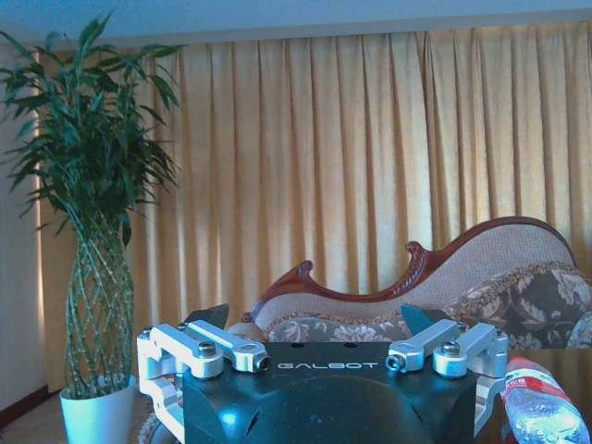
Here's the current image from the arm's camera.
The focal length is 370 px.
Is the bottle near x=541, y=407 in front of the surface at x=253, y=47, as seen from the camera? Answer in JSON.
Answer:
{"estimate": true}
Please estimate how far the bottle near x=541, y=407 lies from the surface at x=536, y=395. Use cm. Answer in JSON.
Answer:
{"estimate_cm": 1.9}
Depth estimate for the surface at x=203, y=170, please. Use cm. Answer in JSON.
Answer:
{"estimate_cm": 245.0}
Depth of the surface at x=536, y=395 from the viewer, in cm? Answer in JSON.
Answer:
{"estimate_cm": 40.5}
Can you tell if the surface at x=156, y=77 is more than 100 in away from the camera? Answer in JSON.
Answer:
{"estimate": false}
